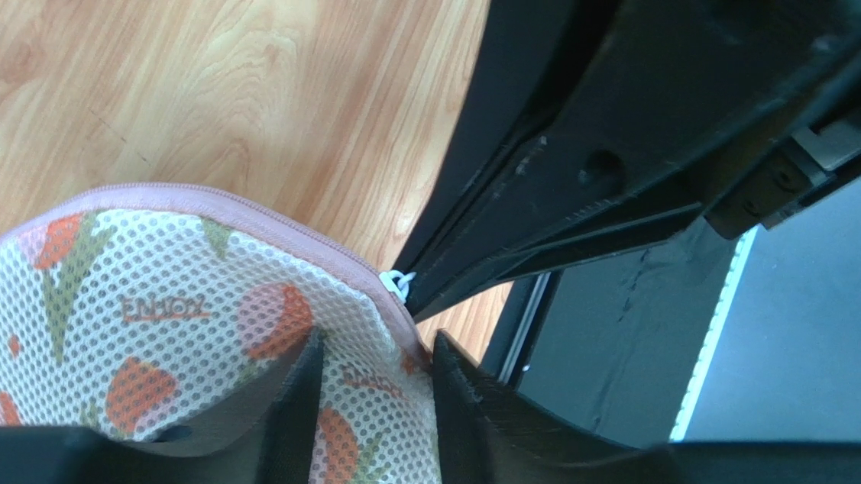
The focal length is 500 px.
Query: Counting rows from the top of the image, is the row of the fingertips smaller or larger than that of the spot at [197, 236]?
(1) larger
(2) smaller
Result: 1
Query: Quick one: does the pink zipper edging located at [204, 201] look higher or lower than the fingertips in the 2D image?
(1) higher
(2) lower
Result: 1
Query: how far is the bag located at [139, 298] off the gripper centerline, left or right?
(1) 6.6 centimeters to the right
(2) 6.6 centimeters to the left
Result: 2
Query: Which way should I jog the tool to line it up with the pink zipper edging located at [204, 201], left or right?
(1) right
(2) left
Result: 2
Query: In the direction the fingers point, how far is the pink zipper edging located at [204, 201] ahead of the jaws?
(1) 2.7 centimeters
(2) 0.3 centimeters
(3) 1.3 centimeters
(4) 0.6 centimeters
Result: 1
